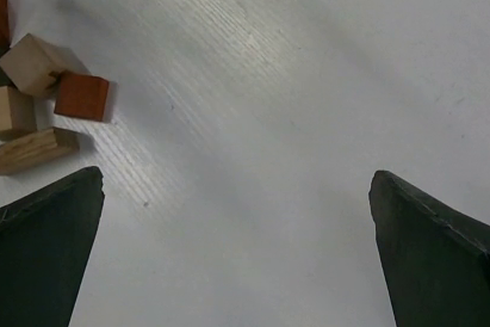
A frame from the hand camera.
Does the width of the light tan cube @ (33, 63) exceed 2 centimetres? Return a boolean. true
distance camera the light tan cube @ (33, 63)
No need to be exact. about 31 centimetres
